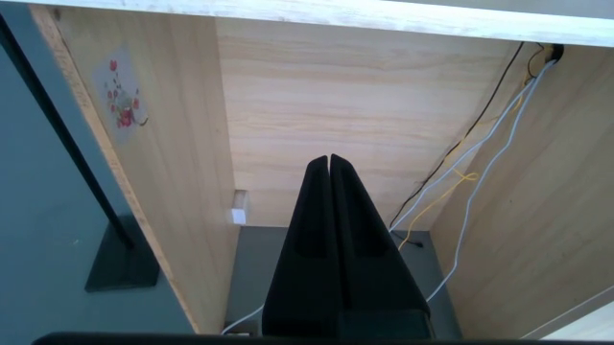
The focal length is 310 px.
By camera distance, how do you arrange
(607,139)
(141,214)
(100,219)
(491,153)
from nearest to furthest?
(141,214)
(607,139)
(491,153)
(100,219)

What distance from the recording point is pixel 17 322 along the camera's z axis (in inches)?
35.42

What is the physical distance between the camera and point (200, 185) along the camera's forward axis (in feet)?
2.083

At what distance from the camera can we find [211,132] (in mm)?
691

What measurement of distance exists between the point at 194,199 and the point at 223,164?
9.24 inches

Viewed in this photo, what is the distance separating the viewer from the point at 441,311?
102.1 cm

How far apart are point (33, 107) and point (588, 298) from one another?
1787 millimetres

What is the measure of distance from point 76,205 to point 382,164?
1.030 m

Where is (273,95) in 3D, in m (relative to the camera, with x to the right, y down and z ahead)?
(-0.065, -0.211, 0.785)

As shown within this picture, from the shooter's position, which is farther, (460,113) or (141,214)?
(460,113)

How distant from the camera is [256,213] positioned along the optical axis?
1112 millimetres

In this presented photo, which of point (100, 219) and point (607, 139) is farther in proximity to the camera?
point (100, 219)

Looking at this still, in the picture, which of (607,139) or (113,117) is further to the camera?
(607,139)

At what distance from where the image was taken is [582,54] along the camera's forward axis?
2.066 ft

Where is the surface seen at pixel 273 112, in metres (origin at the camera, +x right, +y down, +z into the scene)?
(-0.068, -0.176, 0.822)

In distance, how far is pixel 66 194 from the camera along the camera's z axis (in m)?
1.120

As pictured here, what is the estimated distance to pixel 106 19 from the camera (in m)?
0.301

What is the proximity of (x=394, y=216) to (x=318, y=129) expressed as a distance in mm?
485

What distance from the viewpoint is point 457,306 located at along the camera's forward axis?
3.305 ft

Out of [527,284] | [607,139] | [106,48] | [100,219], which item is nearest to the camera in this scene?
[106,48]

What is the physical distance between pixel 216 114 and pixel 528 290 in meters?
0.832

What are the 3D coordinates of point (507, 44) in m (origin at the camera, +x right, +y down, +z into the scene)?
(0.471, -0.311, 0.713)

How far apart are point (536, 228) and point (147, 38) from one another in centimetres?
85.0
